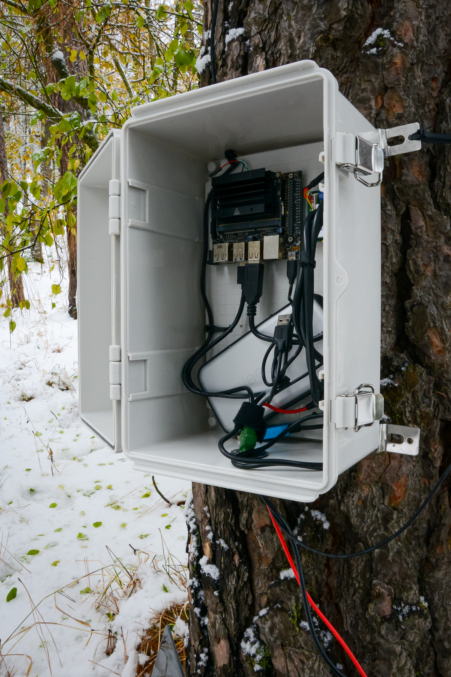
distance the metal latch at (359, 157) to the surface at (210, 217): 20.3 centimetres
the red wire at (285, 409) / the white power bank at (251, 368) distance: 4.7 centimetres
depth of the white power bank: 50.2 centimetres
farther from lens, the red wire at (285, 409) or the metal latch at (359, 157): the red wire
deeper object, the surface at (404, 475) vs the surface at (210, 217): the surface at (210, 217)
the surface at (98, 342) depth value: 58.4 centimetres
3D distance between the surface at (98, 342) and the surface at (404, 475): 30.1 centimetres
